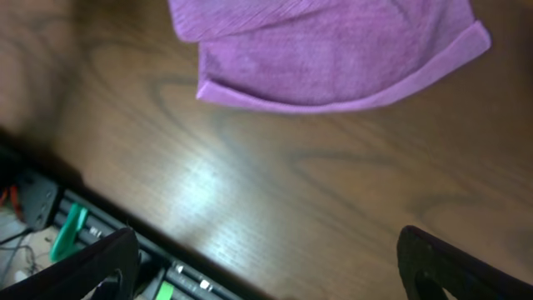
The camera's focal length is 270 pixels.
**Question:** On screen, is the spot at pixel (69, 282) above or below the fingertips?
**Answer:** The spot at pixel (69, 282) appears below the fingertips in the image.

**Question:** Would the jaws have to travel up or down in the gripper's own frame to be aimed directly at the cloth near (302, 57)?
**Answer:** Shift up.

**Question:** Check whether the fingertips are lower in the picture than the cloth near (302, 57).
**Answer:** Yes.

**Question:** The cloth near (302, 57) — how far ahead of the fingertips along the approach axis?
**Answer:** That'd be 23.4 cm.

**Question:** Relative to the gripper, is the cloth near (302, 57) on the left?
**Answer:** no

